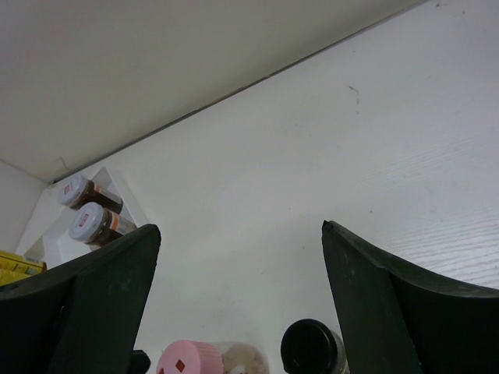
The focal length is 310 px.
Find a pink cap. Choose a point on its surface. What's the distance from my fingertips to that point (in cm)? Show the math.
Where the fingertips would meet: pixel (240, 229), depth: about 14.9 cm
Pink cap: pixel (185, 356), depth: about 24.8 cm
Forward = object depth - fingertip depth = 24.8 - 14.9 = 9.9 cm
Right of the fingertips: about -4.8 cm
Down from the fingertips: about 11.7 cm
Straight-line distance = sqrt(forward^2 + right^2 + down^2) = sqrt(9.9^2 + (-4.8)^2 + 11.7^2) = 16.1 cm
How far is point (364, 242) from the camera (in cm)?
11.2
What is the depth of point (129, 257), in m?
0.112
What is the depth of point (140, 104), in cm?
64.5
